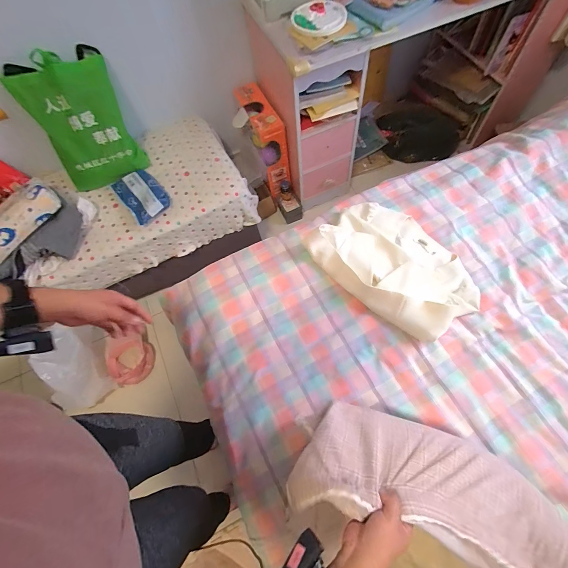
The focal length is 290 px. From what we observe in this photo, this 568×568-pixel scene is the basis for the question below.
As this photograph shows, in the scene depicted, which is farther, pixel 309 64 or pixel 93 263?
pixel 93 263

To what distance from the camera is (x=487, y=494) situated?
17.51 inches

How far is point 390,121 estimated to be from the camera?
1.564 m

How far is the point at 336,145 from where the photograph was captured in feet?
4.162

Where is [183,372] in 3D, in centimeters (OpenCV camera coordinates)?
(-45.1, 40.5, 133.4)

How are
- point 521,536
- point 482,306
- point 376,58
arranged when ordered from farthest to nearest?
point 376,58 → point 482,306 → point 521,536

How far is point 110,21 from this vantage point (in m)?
1.045

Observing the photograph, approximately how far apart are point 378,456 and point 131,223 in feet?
3.509

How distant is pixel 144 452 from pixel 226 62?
1.432 meters

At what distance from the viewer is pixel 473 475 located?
1.523 feet

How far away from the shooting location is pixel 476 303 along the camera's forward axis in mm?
753

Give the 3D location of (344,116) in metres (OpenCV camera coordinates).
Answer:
(0.235, -0.642, 1.151)

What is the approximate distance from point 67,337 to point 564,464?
152.9 cm

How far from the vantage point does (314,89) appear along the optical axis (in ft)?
3.401

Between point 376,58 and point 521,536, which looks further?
point 376,58

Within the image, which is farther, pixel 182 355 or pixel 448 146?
pixel 448 146

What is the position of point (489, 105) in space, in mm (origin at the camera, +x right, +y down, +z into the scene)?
(951, -822, 1357)

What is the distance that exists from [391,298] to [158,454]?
67.3 cm

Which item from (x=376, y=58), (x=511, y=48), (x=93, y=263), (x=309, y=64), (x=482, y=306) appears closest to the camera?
(x=482, y=306)

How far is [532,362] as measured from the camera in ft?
2.363

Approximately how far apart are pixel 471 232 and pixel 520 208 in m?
0.179

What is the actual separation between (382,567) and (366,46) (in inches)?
46.71

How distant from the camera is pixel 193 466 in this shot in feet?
3.141
